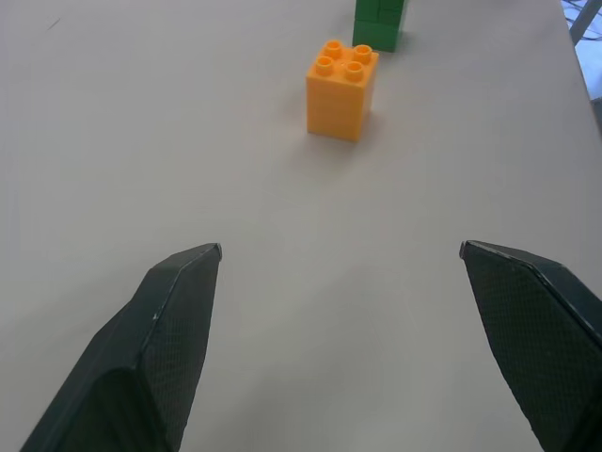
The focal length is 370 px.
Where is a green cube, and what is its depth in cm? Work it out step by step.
Location: (374, 35)
Opposite edges: (354, 33), (397, 39)
Size in the image = sqrt((397 - 354)^2 + (39 - 33)^2) = 43 px
Actual size: about 2.9 cm
Distance from the camera = focal length * actual size / size in the image = 370 * 2.9 / 43 = 25.0 cm
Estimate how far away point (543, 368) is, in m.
0.068
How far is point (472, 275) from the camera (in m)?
0.094
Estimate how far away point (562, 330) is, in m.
0.063
